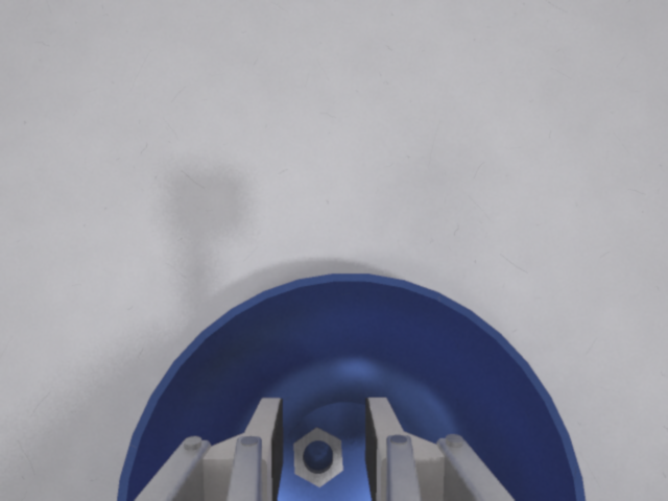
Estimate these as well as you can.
distance from the nut at 308,471 to the bowl at 348,362?
Answer:
The bowl at 348,362 lies at a distance from the nut at 308,471 of about 4.6 cm.
If you measured straight from the surface at 252,342 to the surface at 491,289 with a ruler, what would you get?
Answer:
The real-world distance between the surface at 252,342 and the surface at 491,289 is approximately 11.7 cm.
If you measured straight from the surface at 165,193 to the surface at 94,244 with a ruler, what would you get?
Answer:
The vector from the surface at 165,193 to the surface at 94,244 has a length of 4.2 cm.
